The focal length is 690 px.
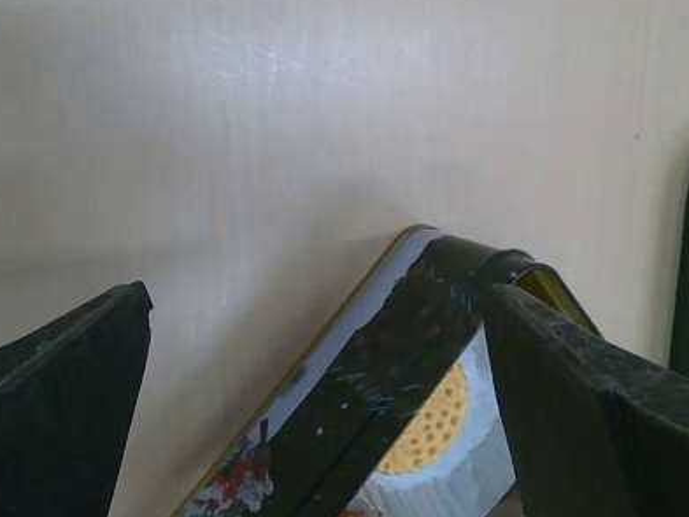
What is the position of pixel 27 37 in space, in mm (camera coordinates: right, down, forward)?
(-79, -55, 166)

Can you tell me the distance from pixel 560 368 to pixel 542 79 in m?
0.182

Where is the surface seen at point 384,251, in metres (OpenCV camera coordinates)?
(0.014, -0.003, 0.236)

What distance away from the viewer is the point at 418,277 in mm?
215

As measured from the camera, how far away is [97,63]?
0.577 ft

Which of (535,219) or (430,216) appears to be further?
(535,219)

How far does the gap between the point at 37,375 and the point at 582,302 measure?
24.5 cm

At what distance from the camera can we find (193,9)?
18.5 centimetres

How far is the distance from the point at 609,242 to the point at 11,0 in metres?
0.242

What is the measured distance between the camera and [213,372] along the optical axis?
213 mm

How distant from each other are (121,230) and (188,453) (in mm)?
73

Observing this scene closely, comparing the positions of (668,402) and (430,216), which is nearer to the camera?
(668,402)

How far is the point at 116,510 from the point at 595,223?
210mm

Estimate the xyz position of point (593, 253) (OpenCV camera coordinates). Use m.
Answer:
(0.105, -0.002, 0.290)

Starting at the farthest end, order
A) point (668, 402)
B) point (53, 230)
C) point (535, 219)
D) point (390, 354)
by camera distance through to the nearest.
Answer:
point (535, 219)
point (390, 354)
point (53, 230)
point (668, 402)

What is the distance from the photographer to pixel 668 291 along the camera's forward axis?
32.4 cm

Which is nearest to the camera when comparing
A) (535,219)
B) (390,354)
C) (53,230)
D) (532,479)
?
(532,479)

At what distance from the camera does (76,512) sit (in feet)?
0.361

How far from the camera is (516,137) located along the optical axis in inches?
10.01

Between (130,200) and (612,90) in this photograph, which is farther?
(612,90)

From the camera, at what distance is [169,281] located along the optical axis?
0.199m

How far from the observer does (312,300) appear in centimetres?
22.5

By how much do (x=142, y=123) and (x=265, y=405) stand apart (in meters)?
0.096
